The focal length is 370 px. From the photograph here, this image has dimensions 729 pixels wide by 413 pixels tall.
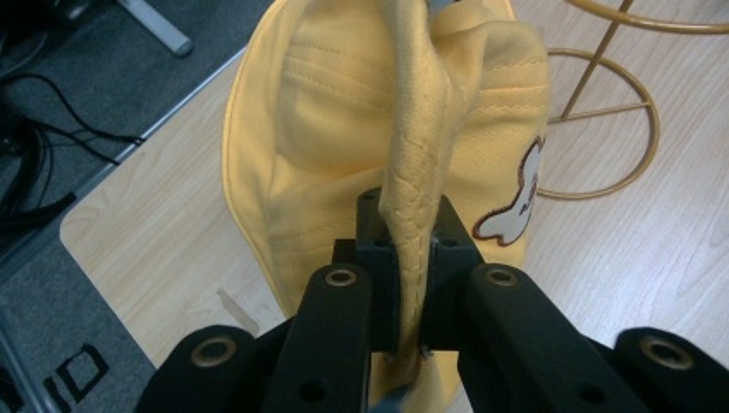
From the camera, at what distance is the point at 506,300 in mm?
67

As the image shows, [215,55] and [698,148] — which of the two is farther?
[215,55]

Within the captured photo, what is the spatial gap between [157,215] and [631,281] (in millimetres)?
428

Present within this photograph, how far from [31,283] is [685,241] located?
149.5 centimetres

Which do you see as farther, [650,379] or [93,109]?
[93,109]

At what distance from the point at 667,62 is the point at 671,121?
0.212 ft

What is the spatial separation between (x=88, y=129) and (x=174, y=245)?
1216 millimetres

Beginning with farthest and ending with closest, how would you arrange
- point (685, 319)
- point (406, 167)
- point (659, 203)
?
point (659, 203)
point (685, 319)
point (406, 167)

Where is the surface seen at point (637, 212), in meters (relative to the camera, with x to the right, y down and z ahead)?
(0.224, 0.005, 0.304)

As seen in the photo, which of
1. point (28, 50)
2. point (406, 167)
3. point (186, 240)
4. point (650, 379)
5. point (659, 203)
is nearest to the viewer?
point (650, 379)

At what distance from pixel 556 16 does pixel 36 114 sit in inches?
65.49

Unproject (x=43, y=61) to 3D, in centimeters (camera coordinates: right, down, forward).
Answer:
(-121.9, -55.4, 140.8)

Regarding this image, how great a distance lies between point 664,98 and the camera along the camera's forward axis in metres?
0.335

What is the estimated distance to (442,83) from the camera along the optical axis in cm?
7.7

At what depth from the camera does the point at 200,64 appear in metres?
1.288

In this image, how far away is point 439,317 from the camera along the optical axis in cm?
8.4

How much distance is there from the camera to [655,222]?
0.982 ft

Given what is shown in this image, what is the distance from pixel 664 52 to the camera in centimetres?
35.1

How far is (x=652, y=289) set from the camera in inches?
11.13

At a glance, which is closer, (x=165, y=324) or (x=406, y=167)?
(x=406, y=167)

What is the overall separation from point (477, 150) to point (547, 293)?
0.218m

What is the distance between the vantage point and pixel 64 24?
142.3 cm

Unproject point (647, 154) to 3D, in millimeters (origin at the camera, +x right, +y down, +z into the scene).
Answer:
(242, -45, 317)
